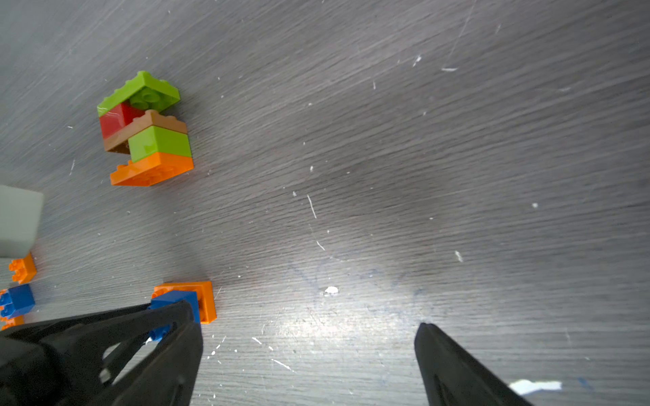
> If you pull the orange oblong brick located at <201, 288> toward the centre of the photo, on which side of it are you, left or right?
Right.
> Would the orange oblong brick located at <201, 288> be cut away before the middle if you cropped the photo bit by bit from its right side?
No.
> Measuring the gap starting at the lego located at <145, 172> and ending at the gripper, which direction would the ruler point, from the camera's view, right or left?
Right.
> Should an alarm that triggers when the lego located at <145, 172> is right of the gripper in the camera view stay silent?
Yes.
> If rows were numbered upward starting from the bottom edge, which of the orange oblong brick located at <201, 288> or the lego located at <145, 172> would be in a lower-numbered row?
The orange oblong brick.
